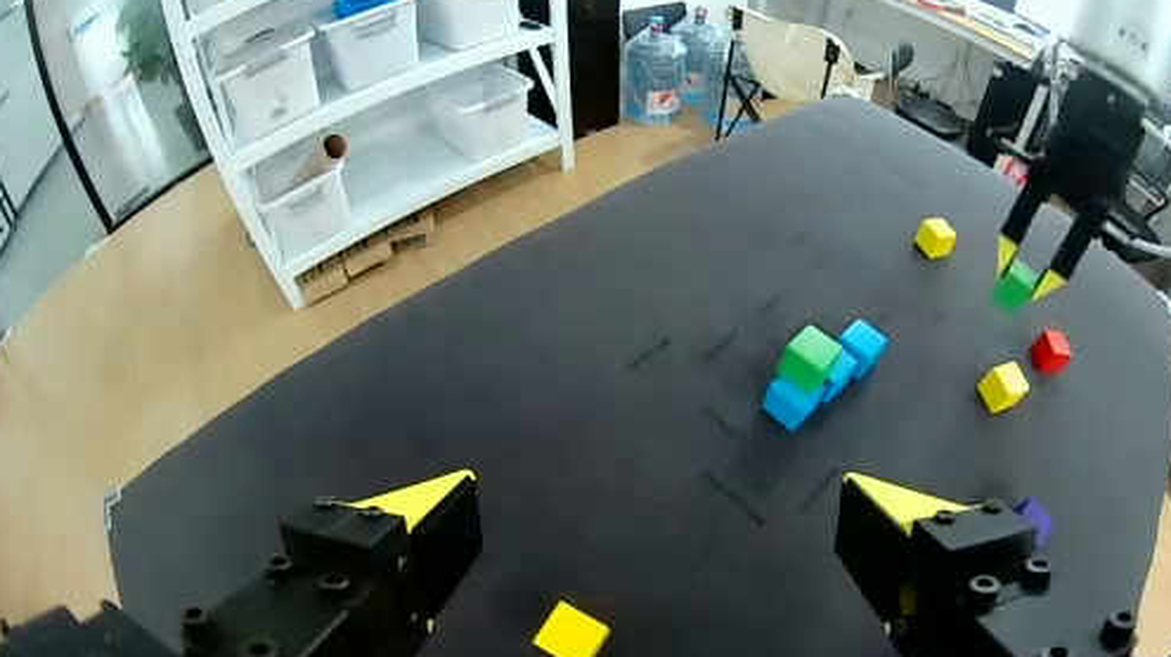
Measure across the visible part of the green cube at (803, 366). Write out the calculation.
True span ≈ 4.0 cm
Edges: (793, 385), (822, 333)
Span in the image = sqrt((822 - 793)^2 + (385 - 333)^2) = 60 px
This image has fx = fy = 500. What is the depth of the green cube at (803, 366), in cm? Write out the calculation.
Depth = focal length * true span / span in the image = 500 * 4.0 / 60 = 33.3 cm
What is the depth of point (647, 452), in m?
0.328
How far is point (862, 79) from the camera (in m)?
1.572
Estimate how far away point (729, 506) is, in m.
0.302
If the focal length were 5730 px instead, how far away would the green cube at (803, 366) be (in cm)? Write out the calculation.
Depth = focal length * true span / span in the image = 5730 * 4.0 / 60 = 382.0 cm
